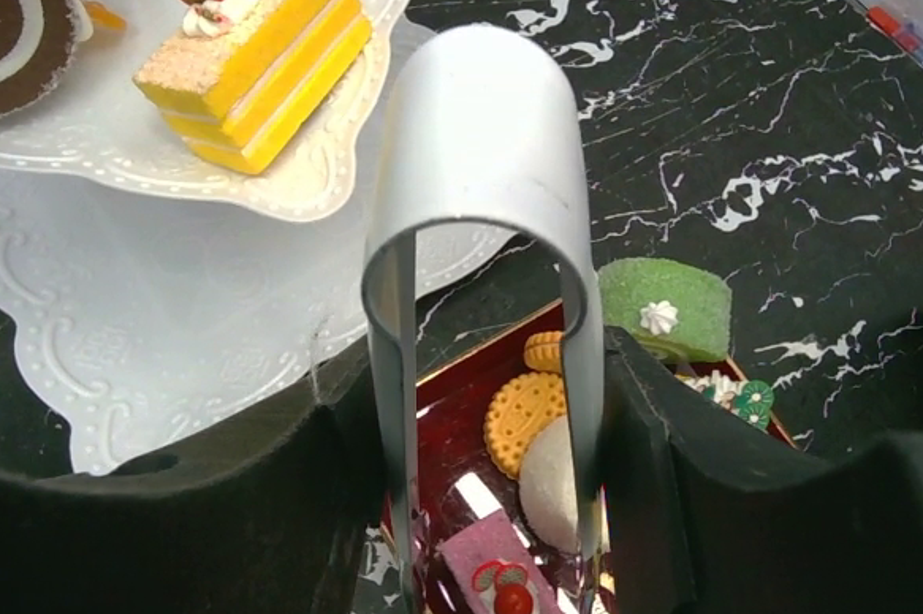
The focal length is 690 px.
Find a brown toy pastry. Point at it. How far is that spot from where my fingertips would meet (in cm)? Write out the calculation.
Where the fingertips would meet: at (495, 340), depth ≈ 14.9 cm
Brown toy pastry: at (527, 402), depth ≈ 29.9 cm
Ahead = object depth − fingertip depth = 29.9 − 14.9 = 15.0 cm
Right of the fingertips ≈ 0.6 cm
Down from the fingertips ≈ 4.5 cm
Total distance = √(ahead² + right² + down²) = √(15.0² + 0.6² + 4.5²) = 15.7 cm
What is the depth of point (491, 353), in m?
0.308
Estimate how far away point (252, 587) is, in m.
0.064
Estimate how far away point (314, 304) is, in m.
0.323
